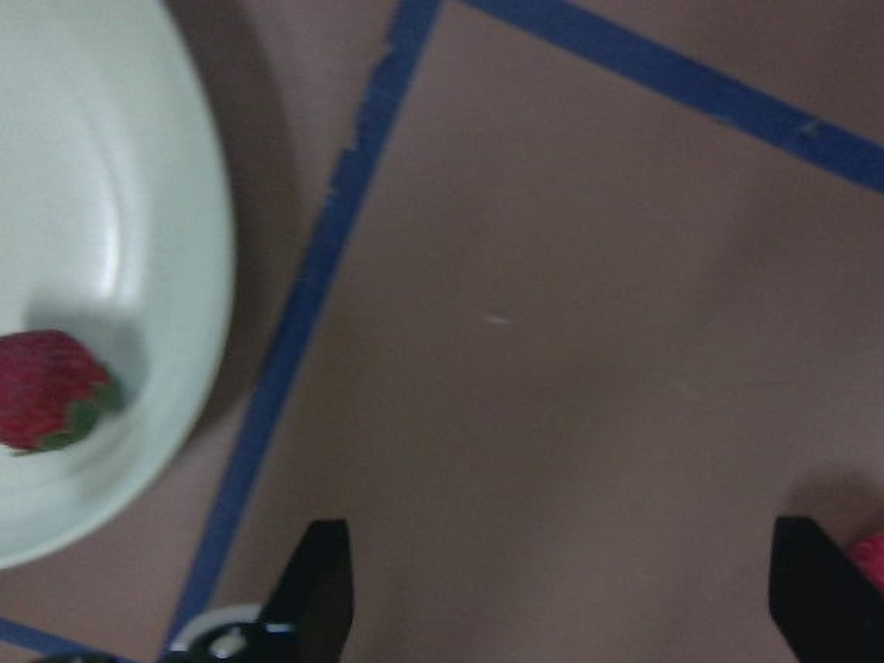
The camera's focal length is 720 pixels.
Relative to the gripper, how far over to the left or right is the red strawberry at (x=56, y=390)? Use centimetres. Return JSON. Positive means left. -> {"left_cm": 12.5}
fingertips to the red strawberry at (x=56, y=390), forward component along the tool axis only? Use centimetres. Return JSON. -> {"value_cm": 2.5}
